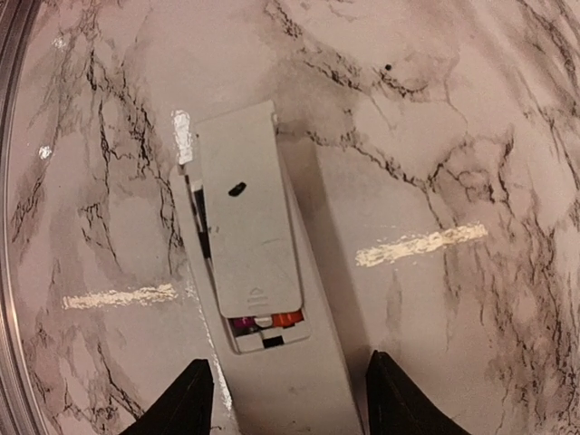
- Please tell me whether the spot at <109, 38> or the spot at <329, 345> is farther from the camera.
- The spot at <109, 38>
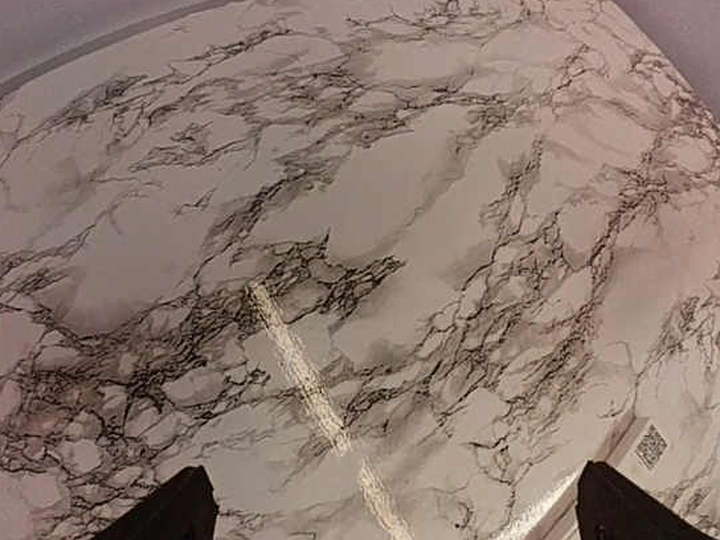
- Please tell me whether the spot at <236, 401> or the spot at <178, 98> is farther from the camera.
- The spot at <178, 98>
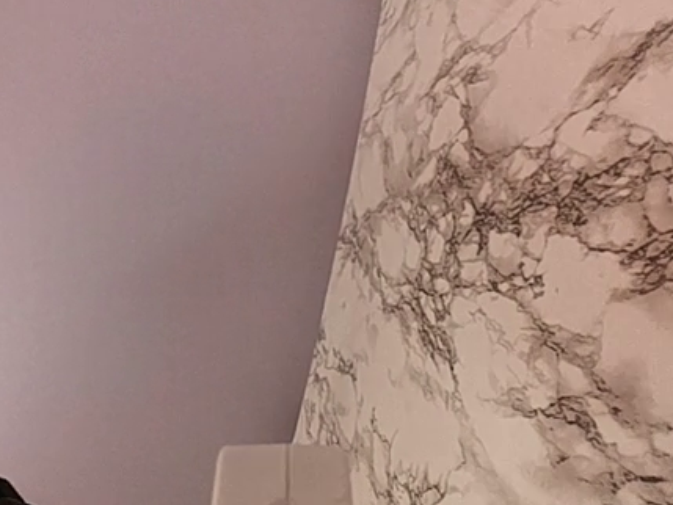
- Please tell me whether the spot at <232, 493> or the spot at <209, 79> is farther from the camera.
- The spot at <209, 79>
